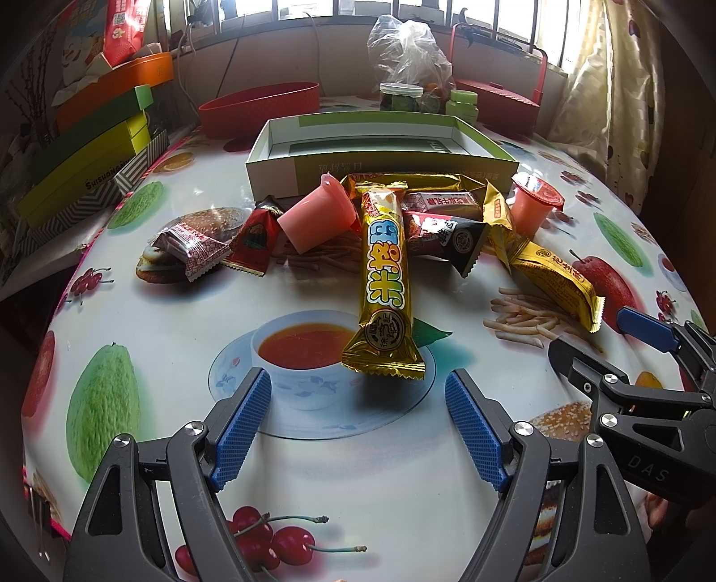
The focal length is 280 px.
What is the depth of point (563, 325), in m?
0.139
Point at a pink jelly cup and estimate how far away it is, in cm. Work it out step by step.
Position in the image: (324, 213)
Edge pixels: (286, 234), (347, 194)
Size in pixels = sqrt((347 - 286)^2 + (234 - 194)^2) = 73 px
Actual size: about 4.3 cm
Distance = focal length * actual size / size in pixels = 280 * 4.3 / 73 = 16.5 cm
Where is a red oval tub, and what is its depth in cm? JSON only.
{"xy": [242, 114], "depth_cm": 30.2}
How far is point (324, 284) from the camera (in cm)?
15.7
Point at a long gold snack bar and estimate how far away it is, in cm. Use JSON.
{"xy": [543, 267], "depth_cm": 14.4}
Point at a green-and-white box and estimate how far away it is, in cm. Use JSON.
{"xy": [289, 156], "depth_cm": 18.4}
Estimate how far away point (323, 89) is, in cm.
50.7
